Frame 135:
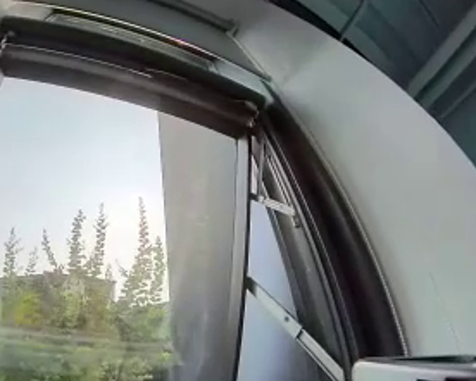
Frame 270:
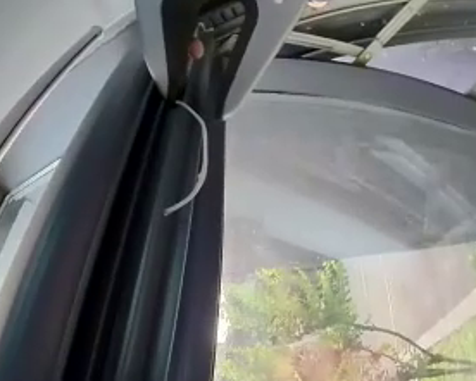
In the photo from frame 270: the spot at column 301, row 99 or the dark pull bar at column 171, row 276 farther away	spot at column 301, row 99
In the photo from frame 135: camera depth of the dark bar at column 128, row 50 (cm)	57.4
